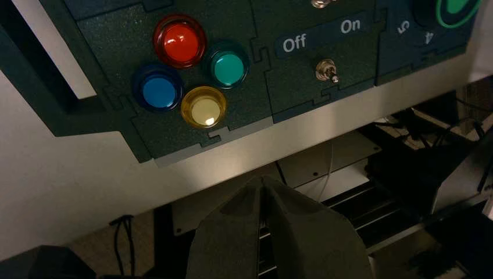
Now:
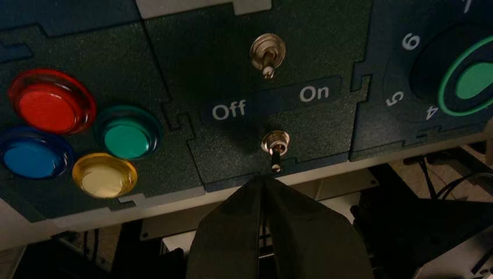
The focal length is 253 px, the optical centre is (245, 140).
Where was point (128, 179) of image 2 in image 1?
[222, 109]
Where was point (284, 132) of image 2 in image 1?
[331, 60]
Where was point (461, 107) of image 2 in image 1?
[452, 20]
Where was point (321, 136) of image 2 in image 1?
[356, 63]
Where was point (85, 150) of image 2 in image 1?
[194, 83]
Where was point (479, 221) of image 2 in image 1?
[474, 142]
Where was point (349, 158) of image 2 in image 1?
[375, 84]
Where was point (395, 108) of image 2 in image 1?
[404, 35]
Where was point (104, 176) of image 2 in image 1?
[207, 105]
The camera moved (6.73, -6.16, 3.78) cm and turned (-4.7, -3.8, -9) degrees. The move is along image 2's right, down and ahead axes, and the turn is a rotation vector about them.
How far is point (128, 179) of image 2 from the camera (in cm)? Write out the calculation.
Match in image 1: (222, 109)
Lens distortion: small
Without the rotation = (222, 109) rotated by (4.7, 3.8, 9) degrees = (245, 86)
Parallax in x = 245 - 128 = 117 px
Pixels from centre = 245 - 245 = 0 px
Depth = (focal length · move right - pixels from centre · move ahead) / parallax = (253 · 6.73 - 0 · 3.78) / 117 = (1702.69 - 0) / 117 = 1702.69 / 117 = 14.6 cm
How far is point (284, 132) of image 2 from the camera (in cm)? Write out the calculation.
Match in image 1: (331, 60)
Lens distortion: small
Without the rotation = (331, 60) rotated by (4.7, 3.8, 9) degrees = (367, 51)
Parallax in x = 367 - 284 = 83 px
Pixels from centre = 367 - 245 = 122 px
Depth = (focal length · move right - pixels from centre · move ahead) / parallax = (253 · 6.73 - 122 · 3.78) / 83 = (1702.69 - 461.16) / 83 = 1241.53 / 83 = 15.0 cm
